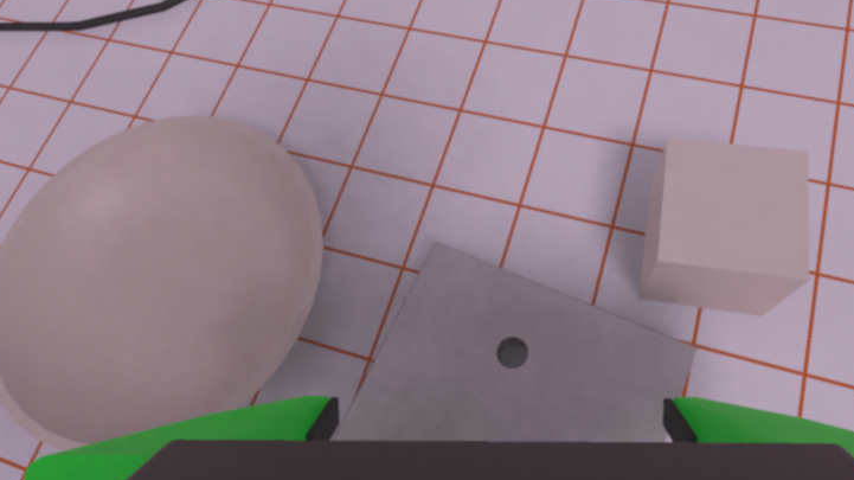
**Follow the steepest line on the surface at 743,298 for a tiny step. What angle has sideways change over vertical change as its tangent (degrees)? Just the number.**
0

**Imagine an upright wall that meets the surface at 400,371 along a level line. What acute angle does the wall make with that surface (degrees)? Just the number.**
90

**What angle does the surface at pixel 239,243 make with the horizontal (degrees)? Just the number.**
0

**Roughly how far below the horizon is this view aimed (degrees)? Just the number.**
66

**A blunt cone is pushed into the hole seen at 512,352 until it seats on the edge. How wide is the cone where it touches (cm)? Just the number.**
0.9

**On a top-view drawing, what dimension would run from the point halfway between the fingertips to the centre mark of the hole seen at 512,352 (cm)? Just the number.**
1.8

